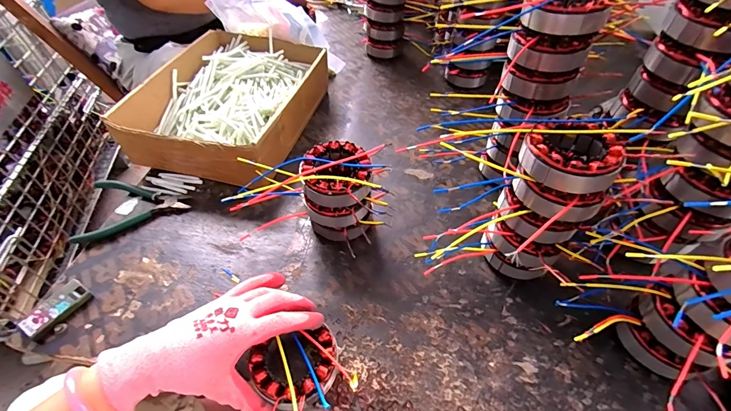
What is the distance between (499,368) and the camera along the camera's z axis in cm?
38.0

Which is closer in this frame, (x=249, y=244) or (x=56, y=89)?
(x=249, y=244)

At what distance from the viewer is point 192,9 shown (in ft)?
2.622

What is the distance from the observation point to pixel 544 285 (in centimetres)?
44.3

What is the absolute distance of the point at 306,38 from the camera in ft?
2.319

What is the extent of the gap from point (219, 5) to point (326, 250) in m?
0.510

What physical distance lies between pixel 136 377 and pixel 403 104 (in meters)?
0.603

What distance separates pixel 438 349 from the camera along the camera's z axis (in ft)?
1.295

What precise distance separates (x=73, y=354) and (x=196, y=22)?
0.751 meters

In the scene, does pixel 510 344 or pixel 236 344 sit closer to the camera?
pixel 236 344

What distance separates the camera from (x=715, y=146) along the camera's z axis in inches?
13.11

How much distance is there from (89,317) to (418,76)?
69.4 centimetres

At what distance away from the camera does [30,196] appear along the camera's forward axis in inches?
34.71

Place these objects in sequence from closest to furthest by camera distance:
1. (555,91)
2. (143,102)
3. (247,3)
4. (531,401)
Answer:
1. (531,401)
2. (555,91)
3. (143,102)
4. (247,3)

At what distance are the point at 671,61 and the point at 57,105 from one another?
1354mm

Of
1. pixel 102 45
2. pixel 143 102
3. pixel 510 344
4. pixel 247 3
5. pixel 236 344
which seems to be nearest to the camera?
pixel 236 344

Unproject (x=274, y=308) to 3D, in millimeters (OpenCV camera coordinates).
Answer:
(-89, 101, 348)

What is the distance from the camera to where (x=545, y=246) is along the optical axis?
0.399 metres

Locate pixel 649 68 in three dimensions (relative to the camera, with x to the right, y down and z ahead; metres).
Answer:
(0.327, -0.158, 0.409)

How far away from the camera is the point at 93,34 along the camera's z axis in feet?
3.068

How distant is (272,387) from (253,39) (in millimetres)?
635

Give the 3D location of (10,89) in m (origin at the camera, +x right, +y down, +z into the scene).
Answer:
(-0.855, -0.280, 0.855)

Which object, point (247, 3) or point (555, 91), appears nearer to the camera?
point (555, 91)
